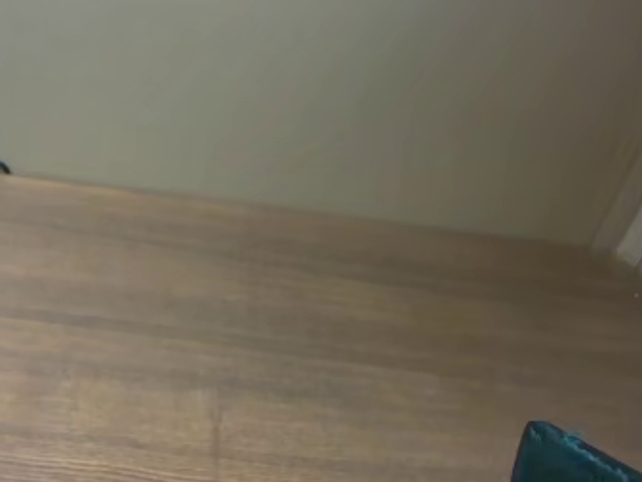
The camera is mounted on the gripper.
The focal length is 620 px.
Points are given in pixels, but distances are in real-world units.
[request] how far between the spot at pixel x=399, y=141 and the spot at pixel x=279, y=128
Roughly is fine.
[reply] ~5 inches
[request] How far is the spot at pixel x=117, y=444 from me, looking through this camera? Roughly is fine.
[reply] 13 inches or so.
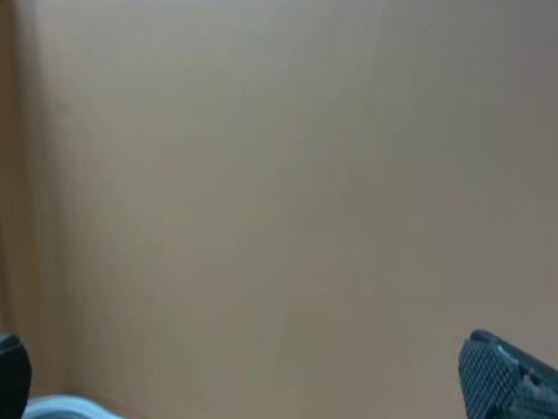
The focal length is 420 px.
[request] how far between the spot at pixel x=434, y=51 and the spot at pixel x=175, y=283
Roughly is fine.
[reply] ~17 inches
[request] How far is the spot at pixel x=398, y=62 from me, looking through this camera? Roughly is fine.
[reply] 16 inches or so.
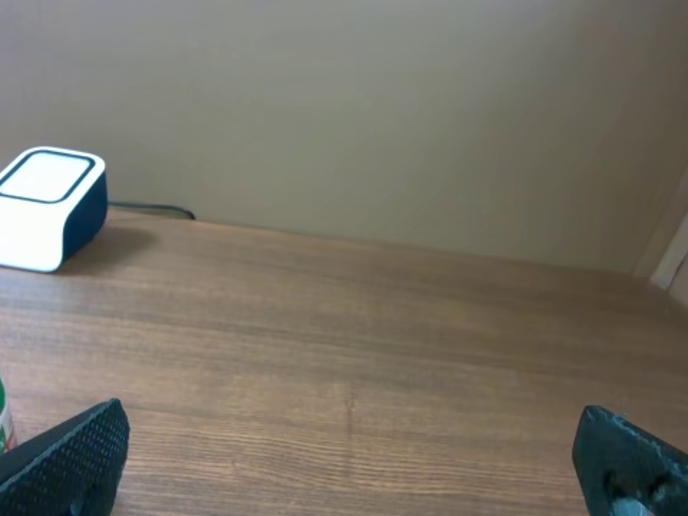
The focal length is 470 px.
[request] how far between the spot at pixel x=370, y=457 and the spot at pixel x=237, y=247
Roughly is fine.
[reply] ~13 inches
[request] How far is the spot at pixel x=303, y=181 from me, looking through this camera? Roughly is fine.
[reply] 24 inches or so.
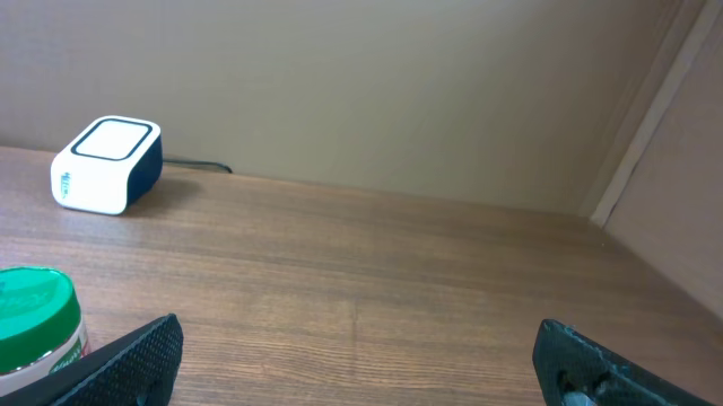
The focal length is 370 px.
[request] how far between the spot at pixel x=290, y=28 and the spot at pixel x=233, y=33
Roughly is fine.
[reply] ~3 inches
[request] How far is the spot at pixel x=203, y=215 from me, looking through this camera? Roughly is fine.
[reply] 19 inches or so.
